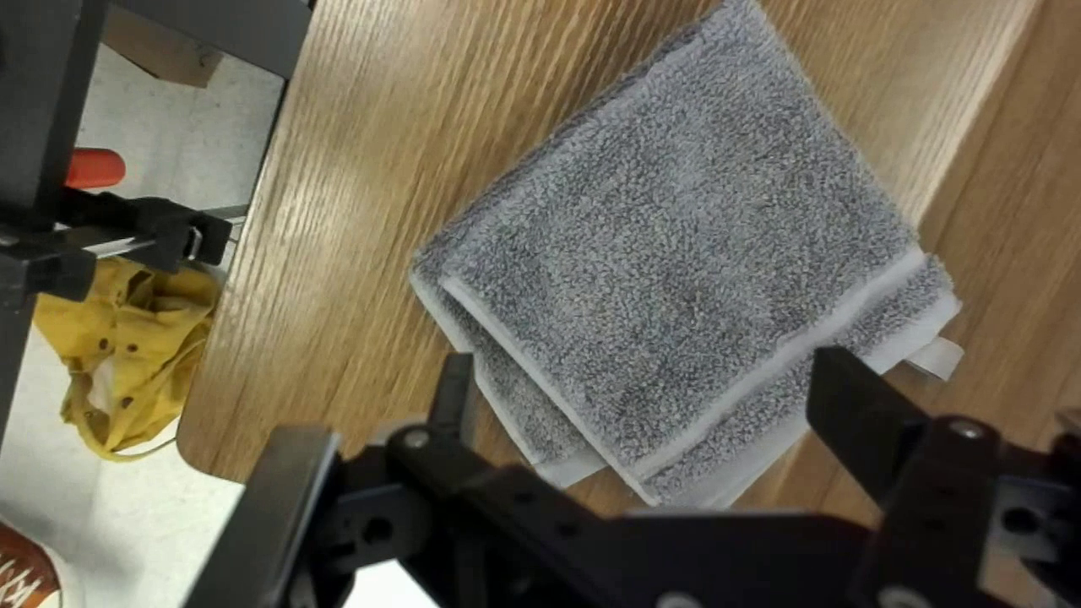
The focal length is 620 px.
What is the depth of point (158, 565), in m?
1.10
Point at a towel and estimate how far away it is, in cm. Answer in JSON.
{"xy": [675, 229], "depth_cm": 24.0}
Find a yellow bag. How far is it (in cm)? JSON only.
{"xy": [139, 355], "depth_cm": 78.7}
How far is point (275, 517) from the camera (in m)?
0.09
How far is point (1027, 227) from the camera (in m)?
0.29
